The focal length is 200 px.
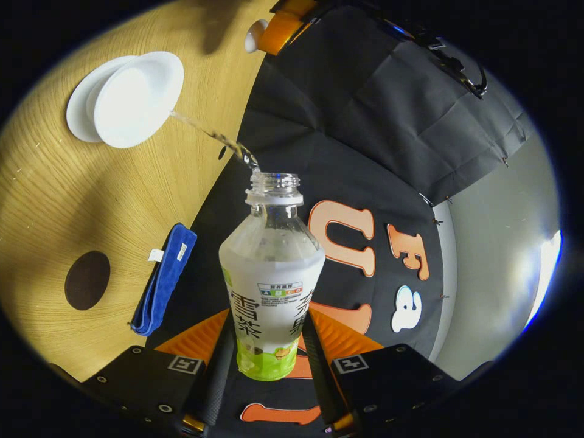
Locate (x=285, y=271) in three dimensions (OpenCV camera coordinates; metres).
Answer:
(-0.003, 0.026, 0.084)

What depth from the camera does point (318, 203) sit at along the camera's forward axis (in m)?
0.74

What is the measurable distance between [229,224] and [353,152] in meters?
0.80

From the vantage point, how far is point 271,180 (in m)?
0.09

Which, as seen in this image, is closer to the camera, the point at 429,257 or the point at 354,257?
the point at 354,257

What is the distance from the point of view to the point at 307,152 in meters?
0.84

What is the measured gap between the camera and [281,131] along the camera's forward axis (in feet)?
2.70

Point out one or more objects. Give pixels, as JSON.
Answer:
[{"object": "tilted water bottle", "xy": [271, 286]}]

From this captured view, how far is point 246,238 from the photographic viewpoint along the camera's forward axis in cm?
9.3

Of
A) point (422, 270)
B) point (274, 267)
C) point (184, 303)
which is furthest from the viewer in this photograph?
point (422, 270)

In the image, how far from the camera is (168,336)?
38.2 cm

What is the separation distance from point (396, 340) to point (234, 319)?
866 millimetres

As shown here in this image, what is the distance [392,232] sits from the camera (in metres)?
0.87

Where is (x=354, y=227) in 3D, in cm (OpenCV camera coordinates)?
(25.4, 3.9, 76.4)

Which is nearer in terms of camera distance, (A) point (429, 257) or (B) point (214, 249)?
(B) point (214, 249)

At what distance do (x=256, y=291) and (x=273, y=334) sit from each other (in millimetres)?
43

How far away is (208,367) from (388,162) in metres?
1.20

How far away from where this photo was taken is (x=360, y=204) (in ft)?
2.77
